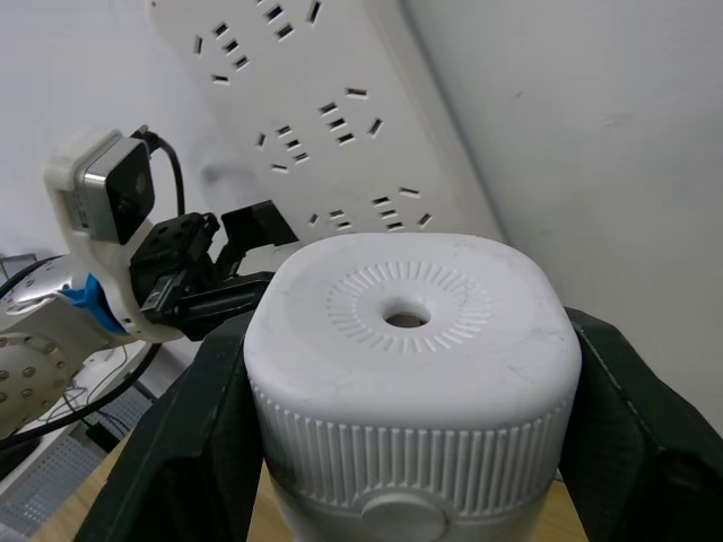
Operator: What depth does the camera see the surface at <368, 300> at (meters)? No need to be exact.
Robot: Around 0.08 meters.
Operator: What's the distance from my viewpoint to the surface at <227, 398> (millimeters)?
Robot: 64 millimeters.
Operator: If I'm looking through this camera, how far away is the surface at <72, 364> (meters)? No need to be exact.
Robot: Looks like 0.24 meters.
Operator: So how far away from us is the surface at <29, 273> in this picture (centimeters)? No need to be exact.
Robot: Roughly 26 centimeters.
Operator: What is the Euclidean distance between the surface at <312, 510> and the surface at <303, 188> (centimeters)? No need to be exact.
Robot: Around 13 centimeters, point to point.
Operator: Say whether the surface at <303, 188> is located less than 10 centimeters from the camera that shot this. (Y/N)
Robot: N
